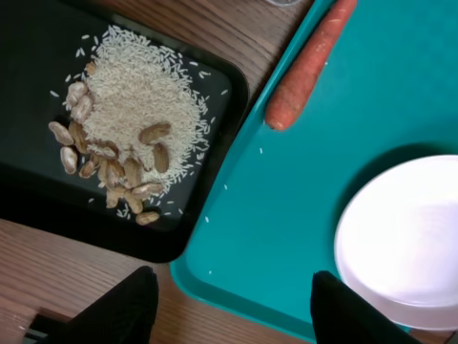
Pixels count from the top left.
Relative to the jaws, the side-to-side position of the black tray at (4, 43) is eighteen centimetres to the left.
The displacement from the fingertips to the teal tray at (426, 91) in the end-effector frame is eighteen centimetres to the right, one centimetre up and twenty-two centimetres forward.
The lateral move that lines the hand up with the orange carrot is five centimetres to the right.
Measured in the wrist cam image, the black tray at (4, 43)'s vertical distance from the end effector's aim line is six centimetres up.
